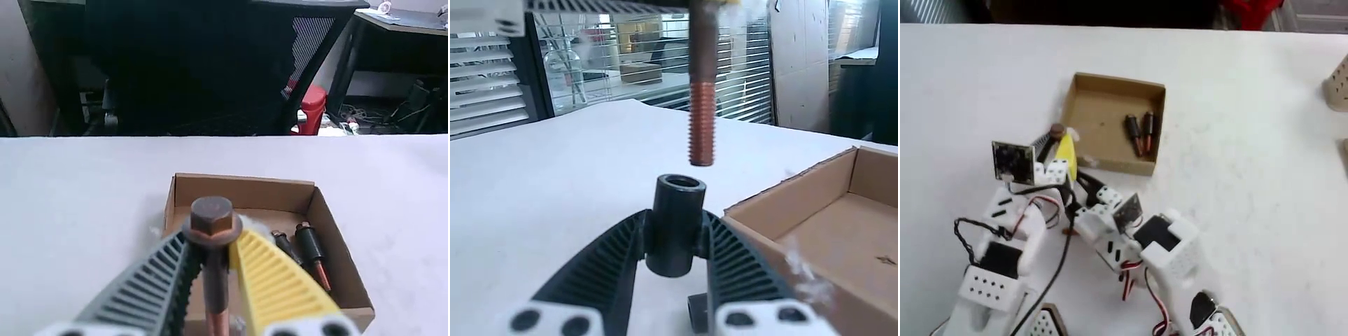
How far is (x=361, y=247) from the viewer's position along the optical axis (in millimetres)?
344

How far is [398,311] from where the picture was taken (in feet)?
0.931

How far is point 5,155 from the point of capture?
41.1 cm

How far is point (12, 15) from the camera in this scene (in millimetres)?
1098

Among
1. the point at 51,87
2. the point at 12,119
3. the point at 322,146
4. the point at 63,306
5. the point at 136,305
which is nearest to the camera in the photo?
the point at 136,305

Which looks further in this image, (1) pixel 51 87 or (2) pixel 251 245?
(1) pixel 51 87

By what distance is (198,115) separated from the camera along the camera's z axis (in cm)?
75.2

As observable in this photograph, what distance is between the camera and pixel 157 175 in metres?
0.410

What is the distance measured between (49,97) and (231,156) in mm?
1318

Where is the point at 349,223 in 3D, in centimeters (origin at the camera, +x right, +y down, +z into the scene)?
(14.6, 6.4, 37.3)

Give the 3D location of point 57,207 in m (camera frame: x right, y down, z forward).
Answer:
(-0.183, 0.041, 0.347)

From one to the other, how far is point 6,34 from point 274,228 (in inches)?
46.99

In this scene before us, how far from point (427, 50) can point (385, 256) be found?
223.3 cm

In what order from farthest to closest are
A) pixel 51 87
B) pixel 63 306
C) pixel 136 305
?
pixel 51 87
pixel 63 306
pixel 136 305

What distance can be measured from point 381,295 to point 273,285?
26.2cm

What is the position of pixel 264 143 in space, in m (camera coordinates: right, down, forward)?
(0.064, -0.042, 0.510)

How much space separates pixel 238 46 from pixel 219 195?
0.407 meters

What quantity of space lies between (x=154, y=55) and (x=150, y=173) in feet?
1.030

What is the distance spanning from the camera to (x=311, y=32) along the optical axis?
67.2cm

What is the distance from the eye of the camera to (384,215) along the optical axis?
0.393 m

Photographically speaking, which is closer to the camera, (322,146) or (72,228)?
(72,228)

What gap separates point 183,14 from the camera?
0.575m

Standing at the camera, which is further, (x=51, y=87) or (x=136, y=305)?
(x=51, y=87)
